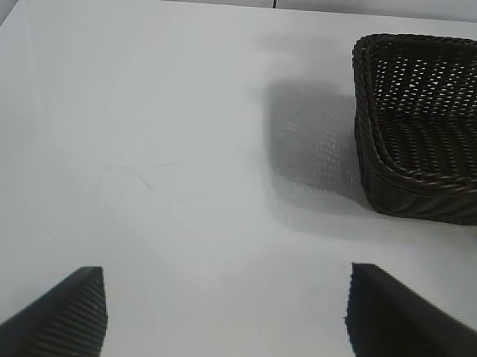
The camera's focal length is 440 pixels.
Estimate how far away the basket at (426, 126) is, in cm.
45.2
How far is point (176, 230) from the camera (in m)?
0.41
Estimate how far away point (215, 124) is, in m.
0.50
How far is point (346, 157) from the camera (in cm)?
48.2
